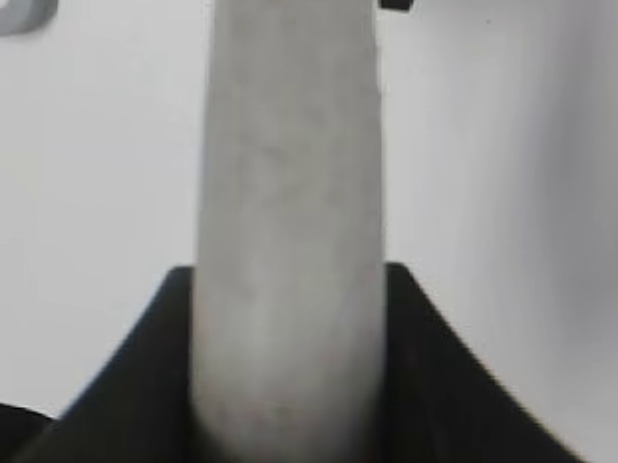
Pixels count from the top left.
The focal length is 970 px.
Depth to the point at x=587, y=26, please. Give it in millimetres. 252
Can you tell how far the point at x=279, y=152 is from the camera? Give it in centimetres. 8.9
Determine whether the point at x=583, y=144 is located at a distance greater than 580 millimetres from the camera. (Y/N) N.
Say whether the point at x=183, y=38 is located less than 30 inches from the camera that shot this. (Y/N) Y.
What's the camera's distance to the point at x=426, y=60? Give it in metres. 0.262
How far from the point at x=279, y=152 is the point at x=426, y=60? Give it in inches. 7.1
